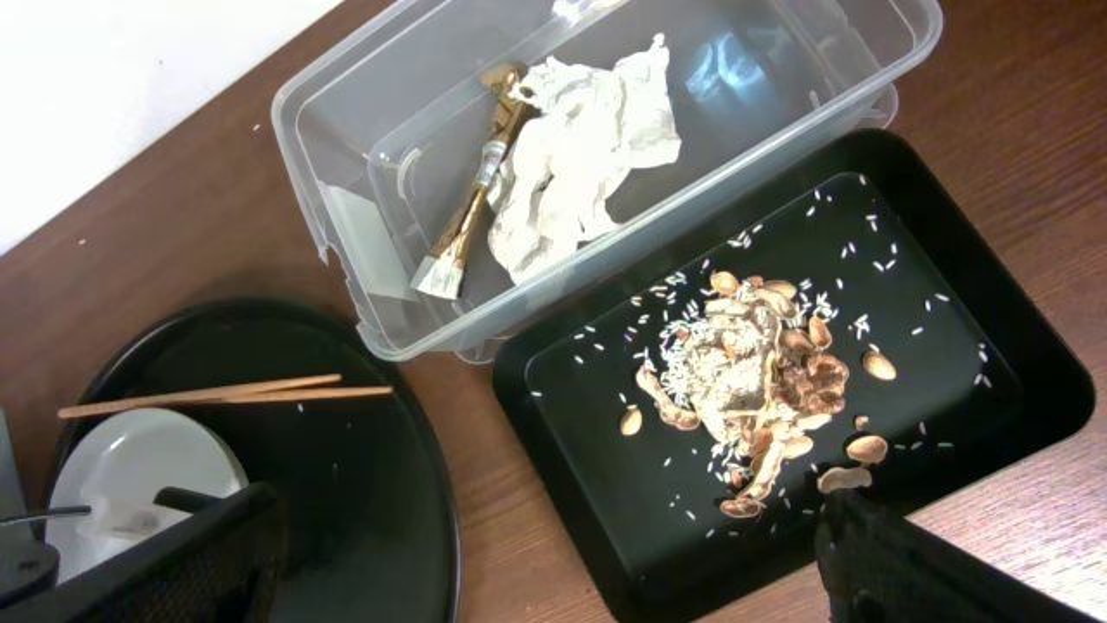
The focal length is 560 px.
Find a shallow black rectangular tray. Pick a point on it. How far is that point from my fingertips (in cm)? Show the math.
Where the fingertips would meet: pixel (547, 516), depth ≈ 9.5 cm
Shallow black rectangular tray: pixel (990, 397), depth ≈ 31.1 cm
Ahead = object depth - fingertip depth = 31.1 - 9.5 = 21.6 cm
Right of the fingertips ≈ 24.7 cm
Down from the fingertips ≈ 1.4 cm
Distance = sqrt(ahead^2 + right^2 + down^2) = sqrt(21.6^2 + 24.7^2 + 1.4^2) = 32.8 cm
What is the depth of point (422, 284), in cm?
36.4
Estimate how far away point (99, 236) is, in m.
0.498
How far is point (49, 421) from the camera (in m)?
0.486
